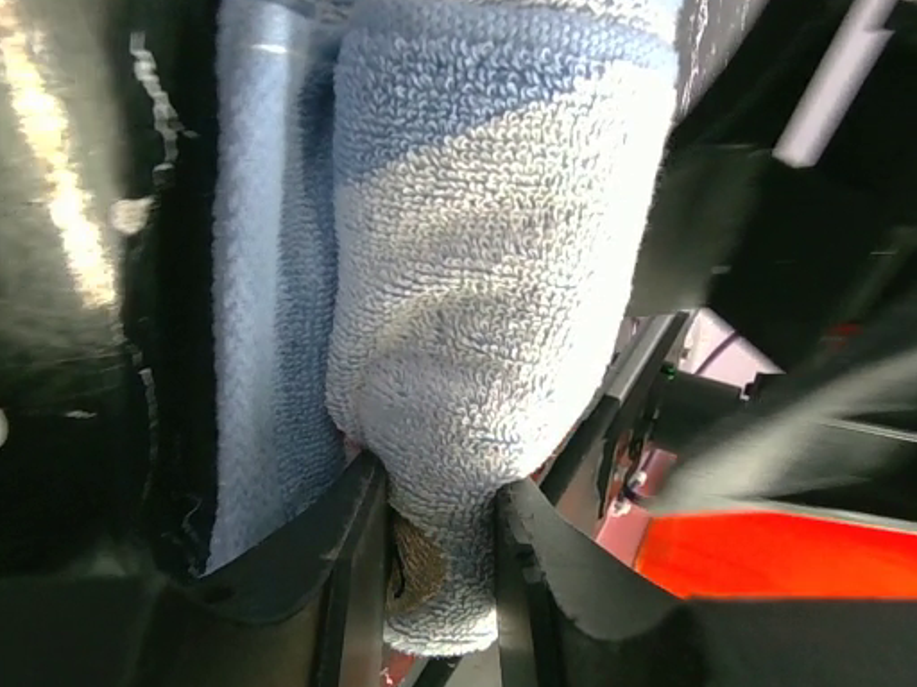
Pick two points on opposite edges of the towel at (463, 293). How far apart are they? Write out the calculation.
Real size ≈ 4.9 cm
Edges: (339, 282), (624, 308)
Size in the image = √((624 - 339)² + (308 - 282)²) = 286 px
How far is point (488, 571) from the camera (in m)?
0.133
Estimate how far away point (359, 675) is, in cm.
9.5
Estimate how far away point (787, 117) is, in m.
0.184
